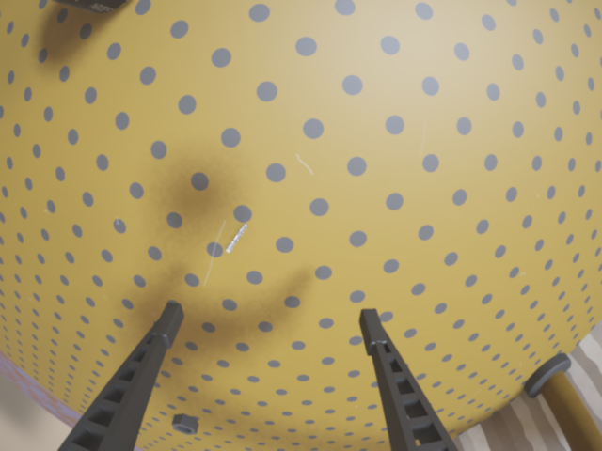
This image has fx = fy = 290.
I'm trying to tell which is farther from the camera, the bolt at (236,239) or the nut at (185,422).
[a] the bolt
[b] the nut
b
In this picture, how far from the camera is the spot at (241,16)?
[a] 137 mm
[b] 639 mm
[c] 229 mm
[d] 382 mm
a
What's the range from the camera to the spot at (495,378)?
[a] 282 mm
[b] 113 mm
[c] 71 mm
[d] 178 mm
a
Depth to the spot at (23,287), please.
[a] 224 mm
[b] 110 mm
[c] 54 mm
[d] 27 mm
a
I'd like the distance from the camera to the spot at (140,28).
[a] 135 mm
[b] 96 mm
a
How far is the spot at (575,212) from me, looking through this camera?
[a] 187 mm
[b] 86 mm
a
